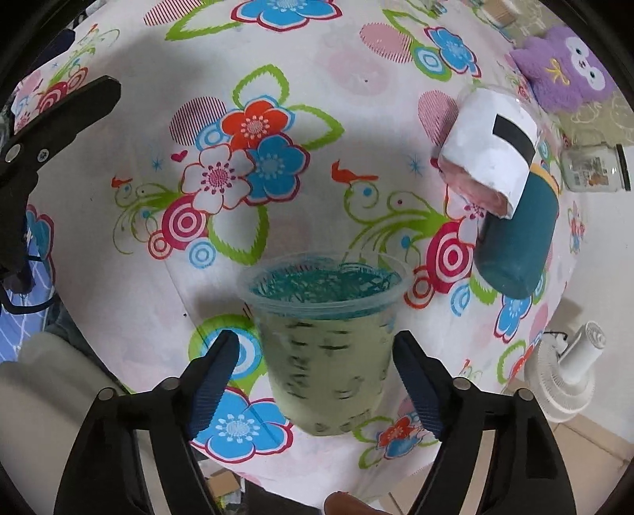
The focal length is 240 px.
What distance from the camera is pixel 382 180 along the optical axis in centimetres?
14.7

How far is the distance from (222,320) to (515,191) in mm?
200

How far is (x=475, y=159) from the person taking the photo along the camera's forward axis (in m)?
0.111

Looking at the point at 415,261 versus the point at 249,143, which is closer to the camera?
the point at 249,143

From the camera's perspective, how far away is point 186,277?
130 millimetres

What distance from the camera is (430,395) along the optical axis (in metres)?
0.071

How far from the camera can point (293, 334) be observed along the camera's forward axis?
8.3 cm

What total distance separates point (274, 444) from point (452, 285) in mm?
191

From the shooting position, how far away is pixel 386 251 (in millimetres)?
154

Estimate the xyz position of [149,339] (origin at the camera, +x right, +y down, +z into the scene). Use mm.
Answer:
(-108, 45, 128)

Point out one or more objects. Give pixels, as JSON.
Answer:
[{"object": "clear plastic cup", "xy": [329, 341]}]

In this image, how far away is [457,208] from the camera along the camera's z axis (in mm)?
165

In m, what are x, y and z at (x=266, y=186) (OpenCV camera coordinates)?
(-0.028, -0.048, 0.133)

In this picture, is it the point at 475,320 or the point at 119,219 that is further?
the point at 475,320

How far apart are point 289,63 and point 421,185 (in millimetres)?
128

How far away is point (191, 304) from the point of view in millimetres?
133

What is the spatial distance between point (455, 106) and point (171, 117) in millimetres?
225

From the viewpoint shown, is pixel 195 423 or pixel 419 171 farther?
pixel 419 171
